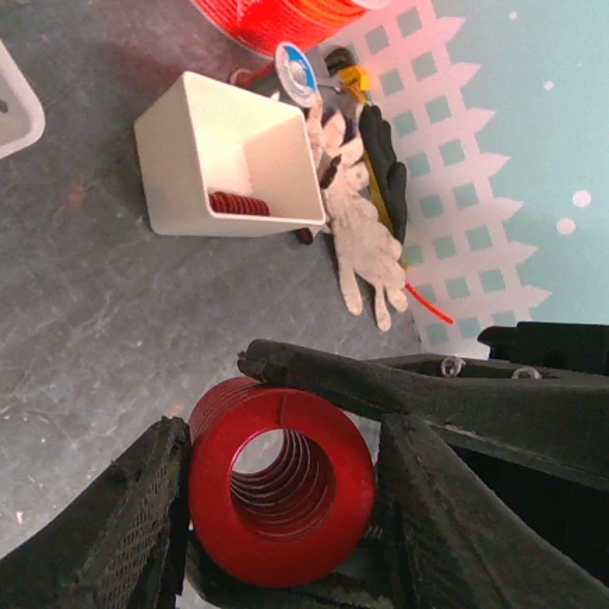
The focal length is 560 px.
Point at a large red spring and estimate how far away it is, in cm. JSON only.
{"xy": [324, 532], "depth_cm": 9.1}
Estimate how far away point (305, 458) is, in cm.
10.7
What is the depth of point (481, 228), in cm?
77.4
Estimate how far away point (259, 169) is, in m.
0.527
